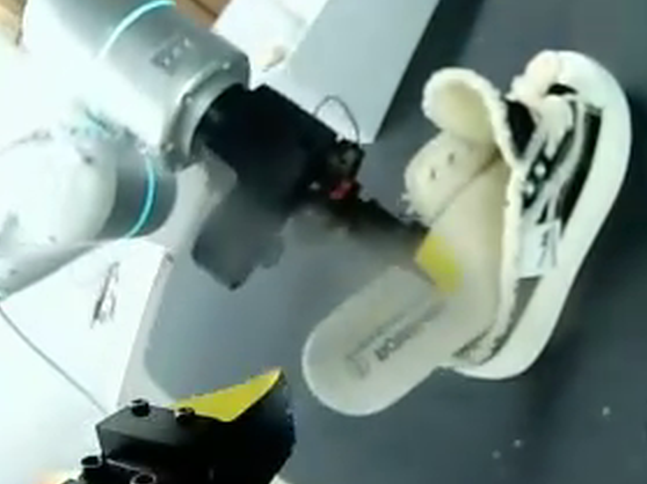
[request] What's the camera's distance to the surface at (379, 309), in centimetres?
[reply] 29.2 cm
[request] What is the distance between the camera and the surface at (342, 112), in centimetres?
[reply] 51.6 cm
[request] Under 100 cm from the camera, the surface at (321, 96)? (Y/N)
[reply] Y
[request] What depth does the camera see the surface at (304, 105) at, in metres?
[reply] 0.518 m
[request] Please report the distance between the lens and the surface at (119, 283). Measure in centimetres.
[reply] 140.6 cm
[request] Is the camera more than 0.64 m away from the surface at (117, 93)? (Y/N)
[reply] N
